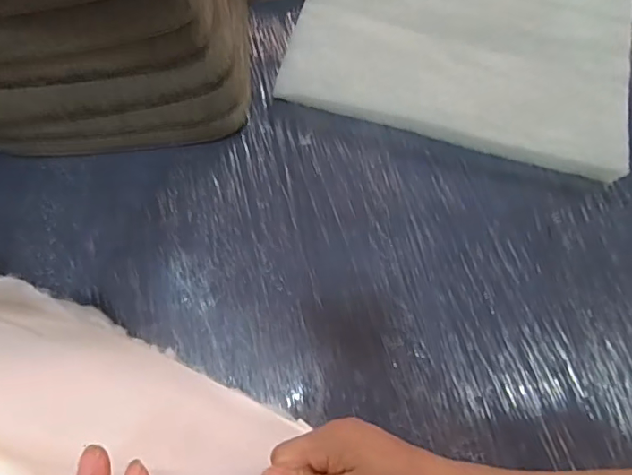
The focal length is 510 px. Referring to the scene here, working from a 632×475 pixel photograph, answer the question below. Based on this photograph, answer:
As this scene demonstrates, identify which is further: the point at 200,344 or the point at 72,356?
the point at 200,344

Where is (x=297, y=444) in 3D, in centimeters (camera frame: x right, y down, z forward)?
(-1.4, 14.7, 37.9)

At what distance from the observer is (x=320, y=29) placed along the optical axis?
0.850 meters

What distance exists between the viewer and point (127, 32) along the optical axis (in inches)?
23.39

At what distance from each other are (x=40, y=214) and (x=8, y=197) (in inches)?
2.54

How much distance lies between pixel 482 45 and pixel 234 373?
2.186 feet

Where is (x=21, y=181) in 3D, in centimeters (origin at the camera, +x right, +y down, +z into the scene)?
(-48.4, -9.3, 82.6)

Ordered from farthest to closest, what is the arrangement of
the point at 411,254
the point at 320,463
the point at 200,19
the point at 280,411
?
the point at 411,254 → the point at 280,411 → the point at 200,19 → the point at 320,463

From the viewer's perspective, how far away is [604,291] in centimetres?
75.8

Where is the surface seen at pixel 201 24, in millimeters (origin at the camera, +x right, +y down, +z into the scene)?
(-150, -280, 653)

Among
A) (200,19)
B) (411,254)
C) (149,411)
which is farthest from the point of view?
(411,254)

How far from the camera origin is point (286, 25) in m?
0.918

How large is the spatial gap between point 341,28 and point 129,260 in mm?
523

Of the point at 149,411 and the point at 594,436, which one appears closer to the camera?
the point at 149,411

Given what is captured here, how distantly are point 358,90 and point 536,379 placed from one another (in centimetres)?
49.2

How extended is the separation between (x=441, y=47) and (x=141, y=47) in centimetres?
50.9

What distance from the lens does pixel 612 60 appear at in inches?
32.15

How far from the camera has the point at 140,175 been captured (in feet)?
2.715

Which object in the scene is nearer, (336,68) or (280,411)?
(280,411)

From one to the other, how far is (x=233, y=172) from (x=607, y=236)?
1.919 ft

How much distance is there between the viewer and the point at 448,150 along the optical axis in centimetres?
83.5

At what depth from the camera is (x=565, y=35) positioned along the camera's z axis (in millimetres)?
841

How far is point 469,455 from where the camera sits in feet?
2.260
